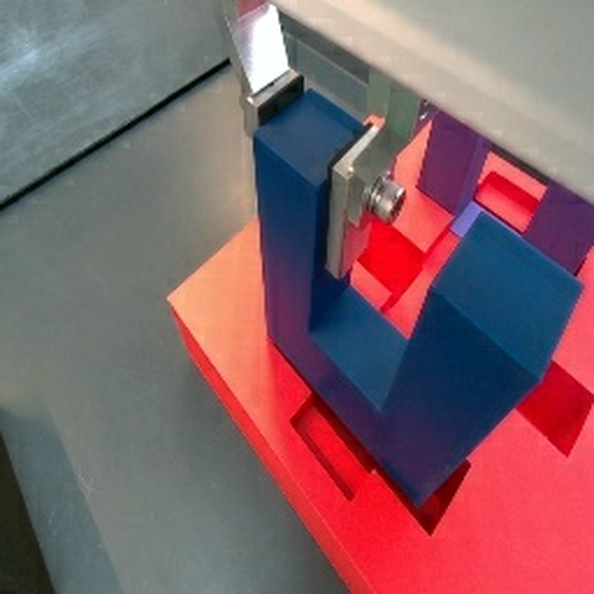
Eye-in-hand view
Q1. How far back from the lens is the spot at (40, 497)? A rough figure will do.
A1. It's roughly 9 in from the lens.

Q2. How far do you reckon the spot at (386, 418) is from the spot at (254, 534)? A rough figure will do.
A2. Looks like 4 in.

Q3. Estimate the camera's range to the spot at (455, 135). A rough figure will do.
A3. Roughly 8 in from the viewpoint.

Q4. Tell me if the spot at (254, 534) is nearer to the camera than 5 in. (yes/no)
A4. no

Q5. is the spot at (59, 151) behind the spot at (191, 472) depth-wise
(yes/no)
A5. yes

